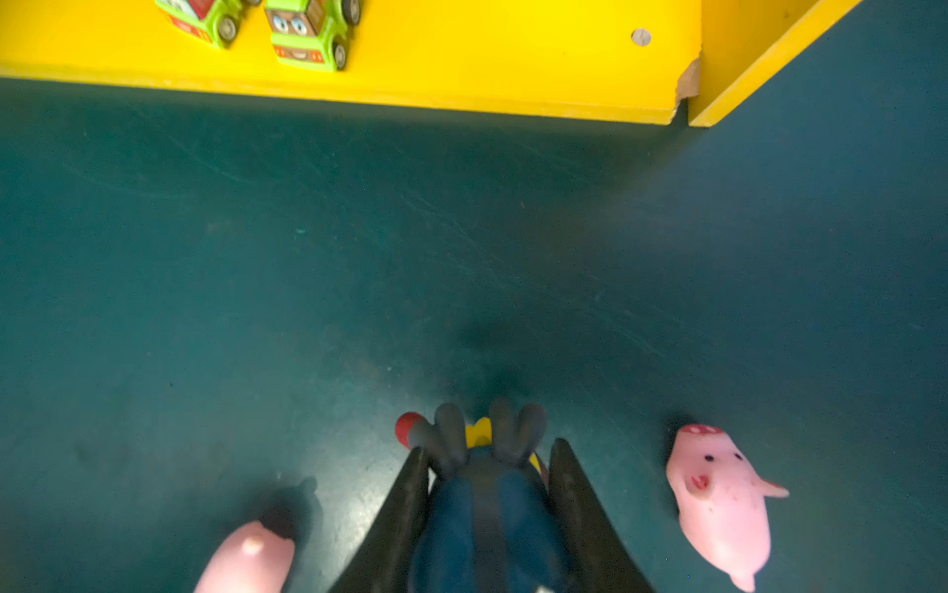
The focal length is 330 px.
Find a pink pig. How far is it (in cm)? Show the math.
Location: (716, 483)
Endpoints: (688, 540), (754, 470)
Size in the image = √((754 − 688)² + (540 − 470)²) = 96 px
Physical size ≈ 3.7 cm
Depth = focal length × physical size ÷ size in the image = 330 × 3.7 ÷ 96 = 12.7 cm
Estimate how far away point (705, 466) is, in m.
0.131
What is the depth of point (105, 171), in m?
0.177
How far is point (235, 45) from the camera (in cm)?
17.1
